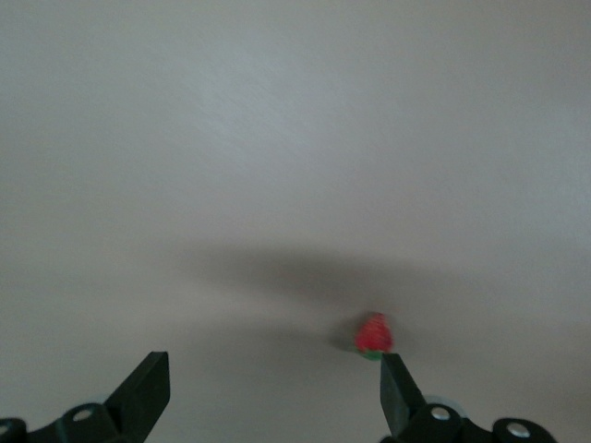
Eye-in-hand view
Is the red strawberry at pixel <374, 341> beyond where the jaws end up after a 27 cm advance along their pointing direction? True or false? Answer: False
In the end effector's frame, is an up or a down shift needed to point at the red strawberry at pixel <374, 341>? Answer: Down
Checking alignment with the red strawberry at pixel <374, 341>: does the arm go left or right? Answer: Right
